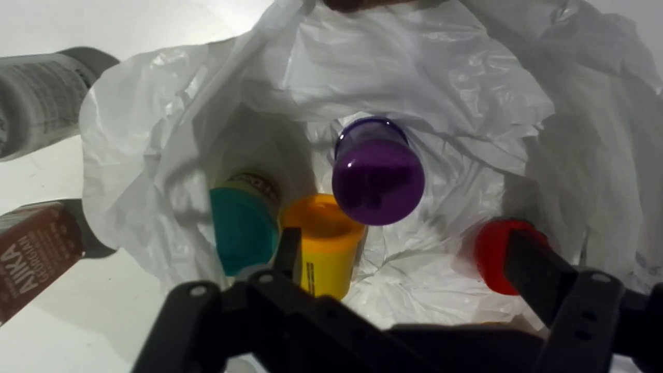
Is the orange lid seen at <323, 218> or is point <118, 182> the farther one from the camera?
The orange lid seen at <323, 218>
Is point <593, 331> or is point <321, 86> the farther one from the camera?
Point <321, 86>
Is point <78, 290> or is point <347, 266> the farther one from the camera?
Point <78, 290>
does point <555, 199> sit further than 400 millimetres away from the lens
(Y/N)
N
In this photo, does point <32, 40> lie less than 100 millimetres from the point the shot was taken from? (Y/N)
N
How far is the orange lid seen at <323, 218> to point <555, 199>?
About 142 millimetres
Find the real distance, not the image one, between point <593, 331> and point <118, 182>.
About 201 millimetres
